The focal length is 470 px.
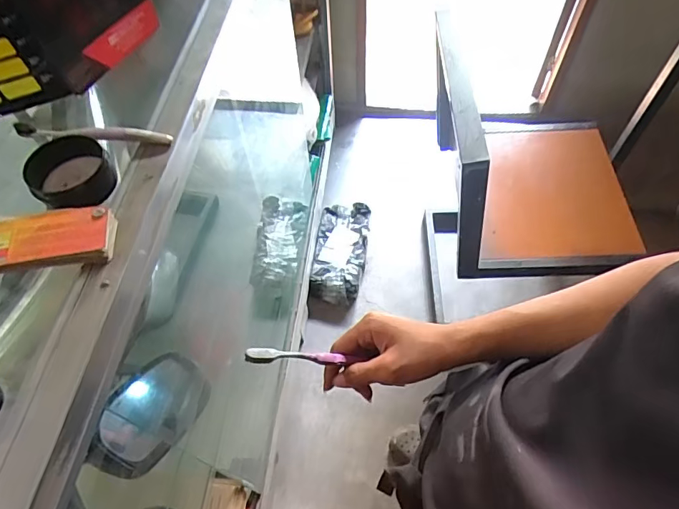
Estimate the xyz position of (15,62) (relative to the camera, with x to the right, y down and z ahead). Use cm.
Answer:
(-33.5, -19.9, 48.4)

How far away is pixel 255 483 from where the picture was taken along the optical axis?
1.154 m

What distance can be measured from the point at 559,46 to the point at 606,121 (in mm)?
291

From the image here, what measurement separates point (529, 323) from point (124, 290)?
0.377 m

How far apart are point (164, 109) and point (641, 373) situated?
1.640 ft

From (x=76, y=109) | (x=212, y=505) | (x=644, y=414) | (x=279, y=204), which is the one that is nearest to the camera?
(x=644, y=414)

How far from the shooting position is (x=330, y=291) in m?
1.533

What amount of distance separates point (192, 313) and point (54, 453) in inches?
40.36

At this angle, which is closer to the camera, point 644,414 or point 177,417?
point 644,414

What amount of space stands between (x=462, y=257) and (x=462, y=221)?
0.430ft

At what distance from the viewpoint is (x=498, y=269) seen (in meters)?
1.135

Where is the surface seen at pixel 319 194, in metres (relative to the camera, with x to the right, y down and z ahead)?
(-0.072, -0.217, 1.684)

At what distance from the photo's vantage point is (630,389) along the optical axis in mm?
229

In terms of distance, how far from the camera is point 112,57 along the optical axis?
552 mm

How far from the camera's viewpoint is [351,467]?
52.21 inches

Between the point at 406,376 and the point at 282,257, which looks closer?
the point at 406,376

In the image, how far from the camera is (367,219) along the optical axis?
163.5cm

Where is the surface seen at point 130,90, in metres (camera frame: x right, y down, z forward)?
(-0.318, -0.250, 0.713)

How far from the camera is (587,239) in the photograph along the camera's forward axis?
122.5 cm

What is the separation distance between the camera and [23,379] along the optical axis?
1.237ft

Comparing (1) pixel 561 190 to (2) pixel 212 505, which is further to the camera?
(1) pixel 561 190

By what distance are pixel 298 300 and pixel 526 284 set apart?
2.327 feet

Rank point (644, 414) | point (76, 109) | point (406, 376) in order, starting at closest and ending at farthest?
point (644, 414), point (406, 376), point (76, 109)
